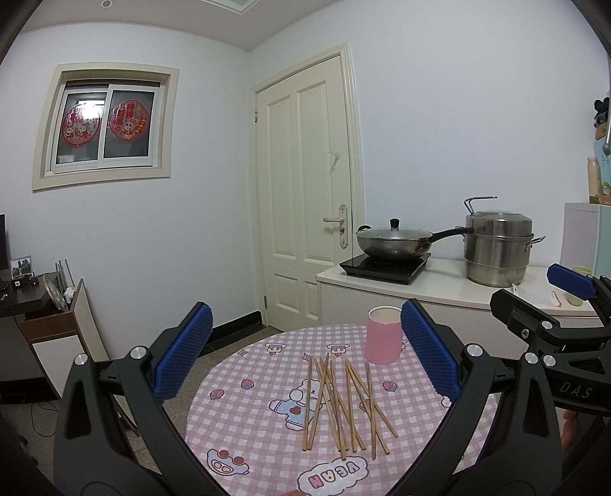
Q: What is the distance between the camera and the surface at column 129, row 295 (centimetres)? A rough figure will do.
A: Around 116 cm
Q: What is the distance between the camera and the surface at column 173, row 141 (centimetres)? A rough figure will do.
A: Around 134 cm
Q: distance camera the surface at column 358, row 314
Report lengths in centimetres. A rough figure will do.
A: Around 77 cm
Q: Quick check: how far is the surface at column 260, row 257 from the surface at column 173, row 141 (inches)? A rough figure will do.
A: Around 44 in
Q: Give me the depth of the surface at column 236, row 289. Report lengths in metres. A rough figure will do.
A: Around 1.81 m
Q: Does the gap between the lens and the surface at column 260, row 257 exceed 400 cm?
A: Nope
